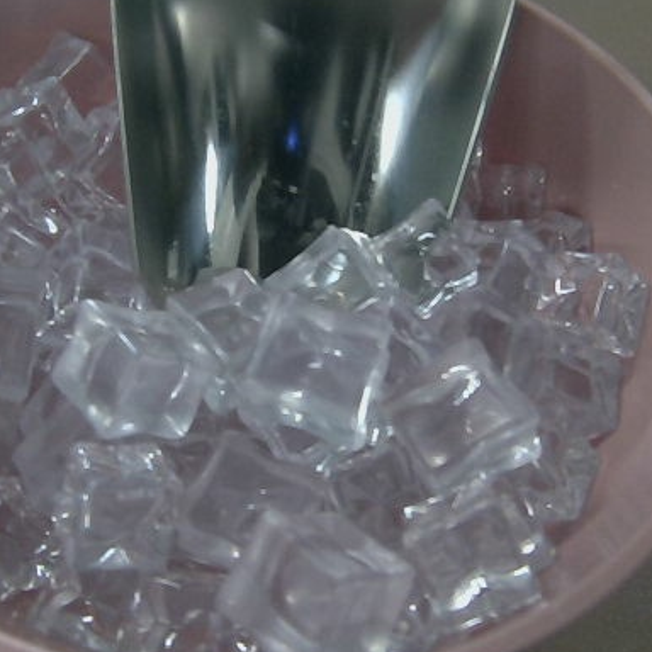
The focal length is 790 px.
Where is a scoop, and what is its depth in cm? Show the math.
Pixel: (311, 31)
Edges: (119, 89), (491, 89)
Span in the image = 491 − 119 = 372 px
Actual span ≈ 8.9 cm
Distance = focal length × actual span ÷ span in the image = 790 × 8.9 ÷ 372 = 18.9 cm
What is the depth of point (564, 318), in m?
0.190
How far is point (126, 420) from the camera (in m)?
0.156
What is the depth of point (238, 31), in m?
0.184
